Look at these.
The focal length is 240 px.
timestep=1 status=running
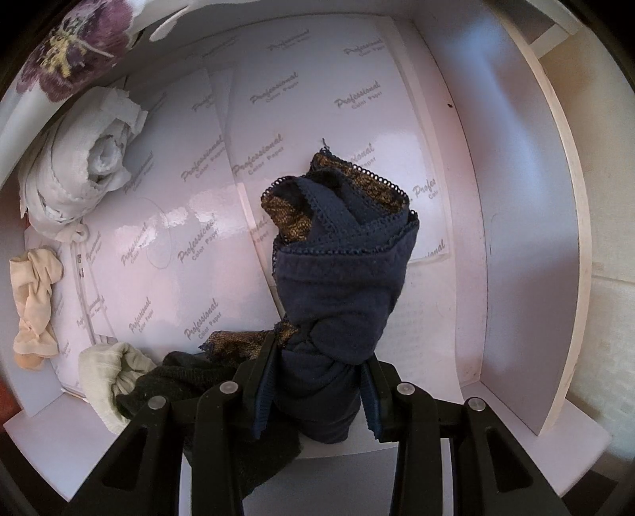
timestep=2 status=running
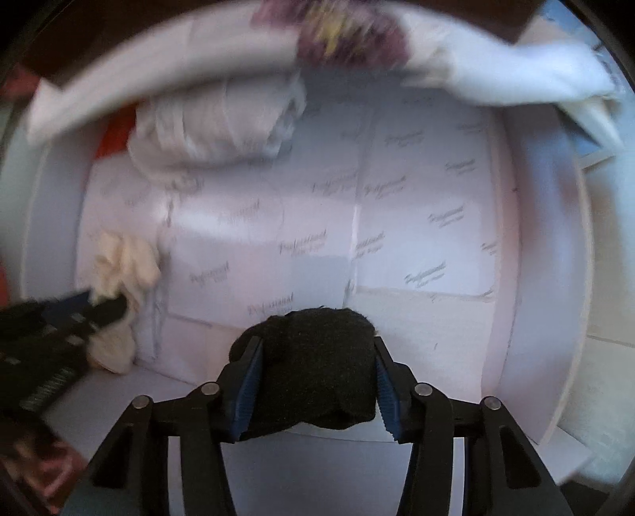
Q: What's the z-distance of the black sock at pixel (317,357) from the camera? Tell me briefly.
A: The distance from the camera to the black sock at pixel (317,357) is 4.1 inches.
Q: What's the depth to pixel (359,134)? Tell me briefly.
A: The range from the camera to pixel (359,134) is 5.7 inches.
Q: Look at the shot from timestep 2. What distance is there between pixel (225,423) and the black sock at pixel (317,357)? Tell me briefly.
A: distance from pixel (225,423) to the black sock at pixel (317,357) is roughly 2.0 inches
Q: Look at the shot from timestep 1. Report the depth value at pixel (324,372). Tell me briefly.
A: Pixel (324,372) is at a depth of 3.9 inches.
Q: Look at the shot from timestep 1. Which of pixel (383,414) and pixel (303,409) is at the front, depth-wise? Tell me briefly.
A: Of pixel (383,414) and pixel (303,409), nearest the camera position is pixel (383,414).
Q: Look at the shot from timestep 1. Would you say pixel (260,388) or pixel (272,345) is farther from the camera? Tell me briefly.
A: Between pixel (272,345) and pixel (260,388), the one that lies farther from the camera is pixel (272,345).
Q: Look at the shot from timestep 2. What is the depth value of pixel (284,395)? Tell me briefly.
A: The distance from the camera to pixel (284,395) is 3.7 inches.
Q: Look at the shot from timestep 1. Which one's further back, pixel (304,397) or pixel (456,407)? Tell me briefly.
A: When pixel (304,397) and pixel (456,407) are compared by camera distance, the farther is pixel (304,397).
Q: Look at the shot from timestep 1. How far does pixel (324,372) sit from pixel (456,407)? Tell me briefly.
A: As the crow flies, pixel (456,407) to pixel (324,372) is 2.3 inches.
